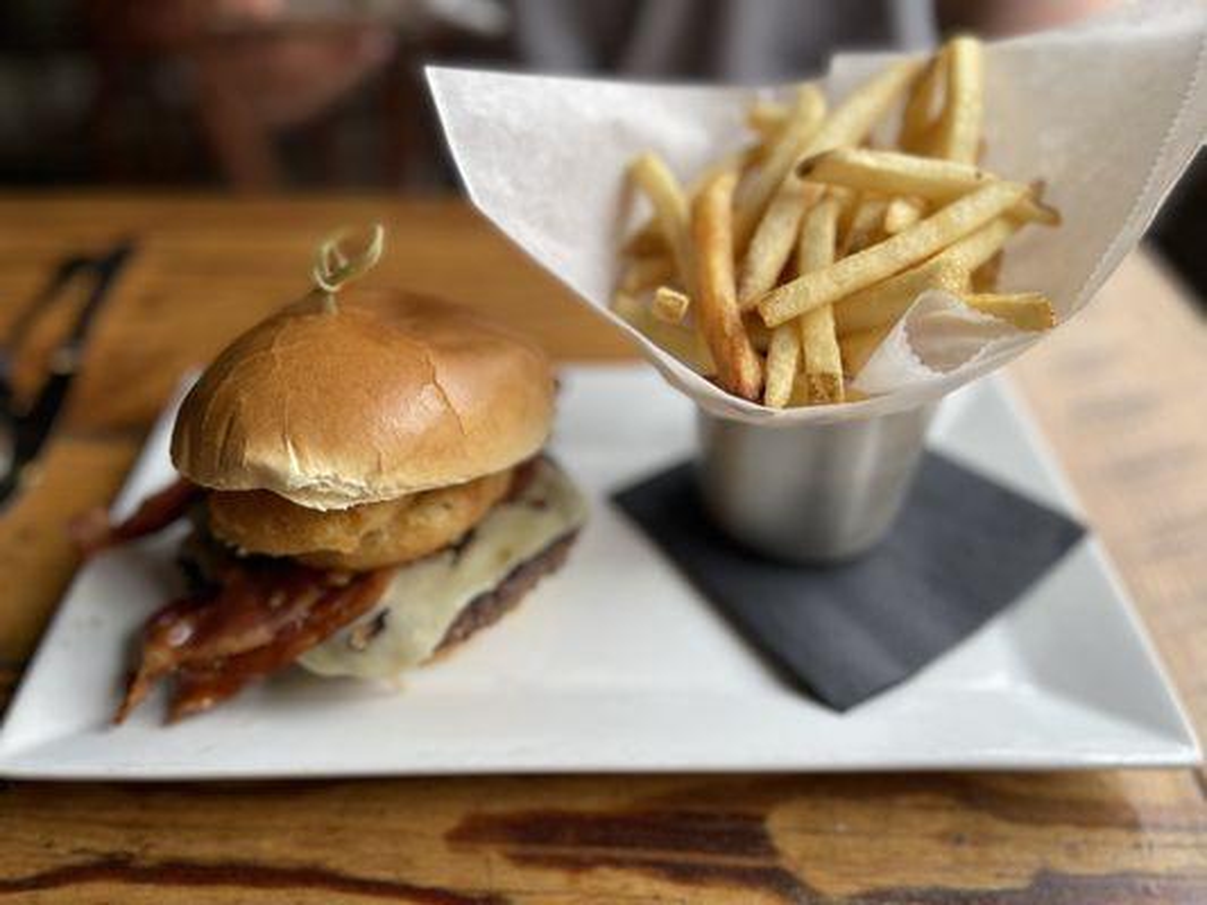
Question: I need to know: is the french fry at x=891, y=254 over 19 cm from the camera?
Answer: Yes

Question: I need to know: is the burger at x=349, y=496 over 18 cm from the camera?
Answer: Yes

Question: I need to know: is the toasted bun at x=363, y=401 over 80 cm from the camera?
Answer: No

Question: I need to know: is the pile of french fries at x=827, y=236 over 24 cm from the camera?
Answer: Yes

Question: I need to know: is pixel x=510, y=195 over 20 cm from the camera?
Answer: Yes

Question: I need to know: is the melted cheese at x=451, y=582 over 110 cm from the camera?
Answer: No

